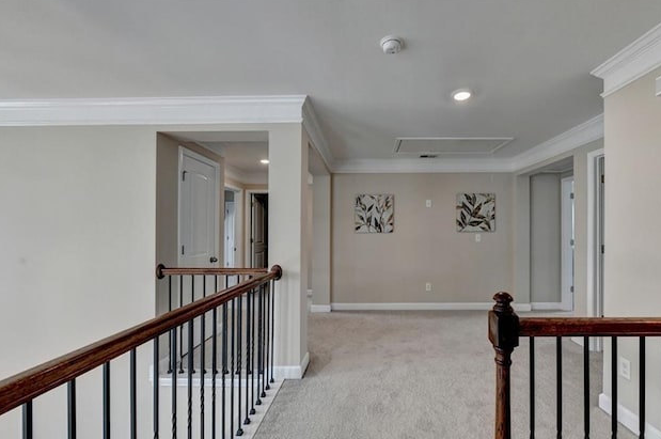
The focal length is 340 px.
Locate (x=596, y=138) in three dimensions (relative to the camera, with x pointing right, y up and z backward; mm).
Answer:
(2542, 776, -3254)

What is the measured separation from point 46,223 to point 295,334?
7.46 ft

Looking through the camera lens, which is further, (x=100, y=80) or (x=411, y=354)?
(x=411, y=354)

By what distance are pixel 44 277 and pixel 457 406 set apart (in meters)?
3.36

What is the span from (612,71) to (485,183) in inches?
116

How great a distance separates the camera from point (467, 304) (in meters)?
4.94

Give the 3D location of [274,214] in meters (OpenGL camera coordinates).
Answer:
(-0.45, 0.04, -2.75)

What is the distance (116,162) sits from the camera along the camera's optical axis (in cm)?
287

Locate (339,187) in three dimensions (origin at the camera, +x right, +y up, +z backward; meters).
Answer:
(0.13, 0.48, -5.11)

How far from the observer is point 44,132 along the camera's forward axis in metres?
2.88

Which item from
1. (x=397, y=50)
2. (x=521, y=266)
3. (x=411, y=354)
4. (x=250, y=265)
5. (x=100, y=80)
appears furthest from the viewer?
(x=250, y=265)

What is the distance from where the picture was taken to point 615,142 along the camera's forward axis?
2137 mm

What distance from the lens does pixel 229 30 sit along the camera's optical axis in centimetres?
182

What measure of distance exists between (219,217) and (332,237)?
177 centimetres

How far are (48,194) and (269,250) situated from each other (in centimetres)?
192

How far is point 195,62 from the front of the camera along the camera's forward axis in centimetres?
216

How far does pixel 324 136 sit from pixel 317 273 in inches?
83.5

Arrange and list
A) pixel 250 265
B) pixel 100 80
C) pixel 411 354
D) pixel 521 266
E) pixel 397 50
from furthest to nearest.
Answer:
pixel 250 265
pixel 521 266
pixel 411 354
pixel 100 80
pixel 397 50

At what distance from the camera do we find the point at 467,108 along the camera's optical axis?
2.88m

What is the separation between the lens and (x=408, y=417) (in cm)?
212

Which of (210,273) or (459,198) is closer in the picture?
(210,273)

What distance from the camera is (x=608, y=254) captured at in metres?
2.17

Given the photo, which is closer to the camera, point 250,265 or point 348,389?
point 348,389
